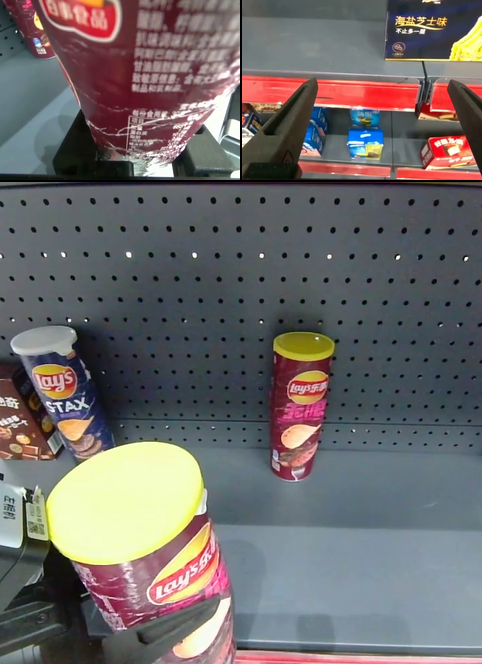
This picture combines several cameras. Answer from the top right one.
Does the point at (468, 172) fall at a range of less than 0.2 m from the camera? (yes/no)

no

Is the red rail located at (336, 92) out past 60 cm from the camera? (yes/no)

no

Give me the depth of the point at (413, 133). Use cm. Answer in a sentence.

The z-distance from the camera to the point at (413, 133) is 57.9 cm.

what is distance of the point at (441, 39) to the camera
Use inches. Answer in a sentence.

From the viewpoint of this photo, the point at (441, 39) is 8.7 in away.

